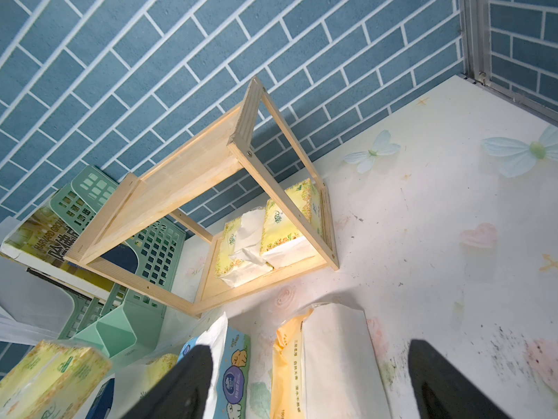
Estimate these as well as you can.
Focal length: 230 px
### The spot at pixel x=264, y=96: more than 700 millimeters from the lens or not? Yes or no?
no

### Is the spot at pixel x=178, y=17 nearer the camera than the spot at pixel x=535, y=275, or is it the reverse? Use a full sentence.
Of the spot at pixel x=178, y=17 and the spot at pixel x=535, y=275, the lower depth value goes to the spot at pixel x=535, y=275.

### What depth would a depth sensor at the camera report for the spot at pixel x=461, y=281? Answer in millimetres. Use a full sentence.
From where the picture was taken, the spot at pixel x=461, y=281 is about 247 millimeters away.

